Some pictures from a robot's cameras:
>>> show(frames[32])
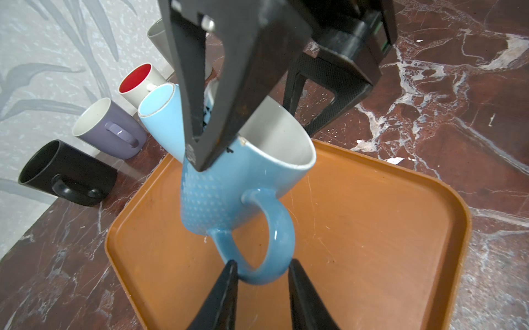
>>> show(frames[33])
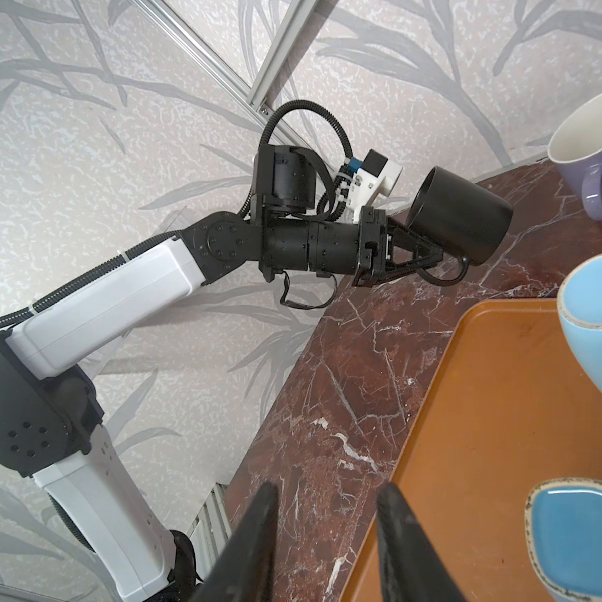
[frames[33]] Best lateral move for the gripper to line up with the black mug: right.
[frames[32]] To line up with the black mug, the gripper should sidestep left.
